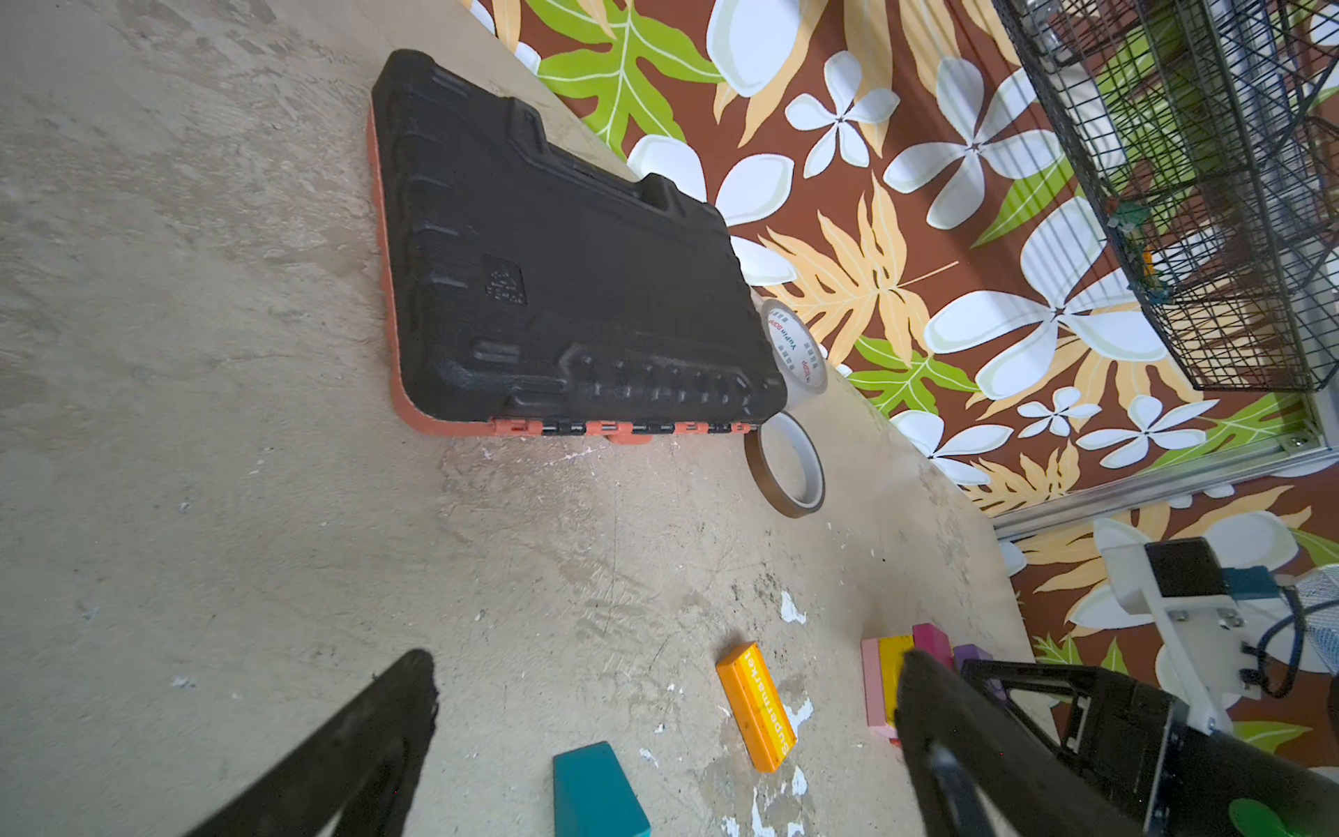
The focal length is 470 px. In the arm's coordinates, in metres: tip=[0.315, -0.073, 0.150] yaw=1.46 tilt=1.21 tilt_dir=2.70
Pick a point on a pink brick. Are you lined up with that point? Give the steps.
Pink brick: at (874, 681)
Going straight down, the gripper lands at: (423, 731)
Error right in the picture ~ 0.327 m
Error up in the picture ~ 0.041 m
Picture right, in the arm's axes = (cos(yaw), sin(yaw)) = (cos(1.46), sin(1.46)) = (0.111, 0.994)
Picture up, in the arm's axes = (-sin(yaw), cos(yaw)) = (-0.994, 0.111)
Move = error right * picture right + error up * picture up = 0.327 * (0.111, 0.994) + 0.041 * (-0.994, 0.111) = (-0.004, 0.330) m
Target = tip + move = (0.315, -0.073) + (-0.004, 0.330) = (0.311, 0.257) m
Distance to move = sqrt((-0.004)**2 + 0.330**2) = 0.330 m
Lined up (within 0.02 m)? 0.330 >= 0.02, so no
